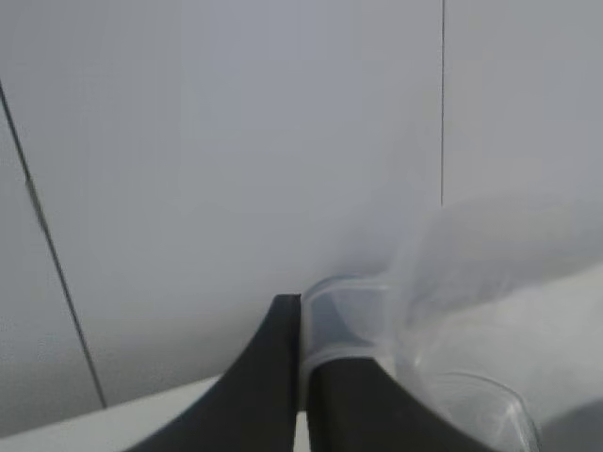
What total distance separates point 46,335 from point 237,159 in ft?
0.78

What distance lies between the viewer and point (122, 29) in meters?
0.40

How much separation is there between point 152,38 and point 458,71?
31.2 cm

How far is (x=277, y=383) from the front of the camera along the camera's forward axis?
80 millimetres

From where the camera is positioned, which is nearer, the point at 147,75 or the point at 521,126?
the point at 147,75

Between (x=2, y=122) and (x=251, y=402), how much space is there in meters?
0.39

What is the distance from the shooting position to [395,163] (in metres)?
0.53

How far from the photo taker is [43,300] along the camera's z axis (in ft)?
1.44

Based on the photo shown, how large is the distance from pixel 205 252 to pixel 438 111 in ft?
0.95

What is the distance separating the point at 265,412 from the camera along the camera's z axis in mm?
70

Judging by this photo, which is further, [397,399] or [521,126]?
[521,126]

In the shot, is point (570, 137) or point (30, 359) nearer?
point (30, 359)

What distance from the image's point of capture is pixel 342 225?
20.82 inches

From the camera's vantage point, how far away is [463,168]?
564 millimetres

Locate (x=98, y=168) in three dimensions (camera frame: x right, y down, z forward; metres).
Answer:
(-0.179, -0.039, 0.418)

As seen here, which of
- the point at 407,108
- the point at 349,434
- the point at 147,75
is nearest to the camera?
the point at 349,434

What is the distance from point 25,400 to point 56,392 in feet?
0.09

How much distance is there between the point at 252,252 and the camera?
500 mm

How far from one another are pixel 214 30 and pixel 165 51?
0.149 feet

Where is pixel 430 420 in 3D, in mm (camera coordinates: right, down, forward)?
(17, 29, 68)

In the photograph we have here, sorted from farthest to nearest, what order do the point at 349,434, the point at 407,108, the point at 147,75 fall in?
the point at 407,108, the point at 147,75, the point at 349,434

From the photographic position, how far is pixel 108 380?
489 mm

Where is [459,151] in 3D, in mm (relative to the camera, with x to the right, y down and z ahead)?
(172, -71, 554)
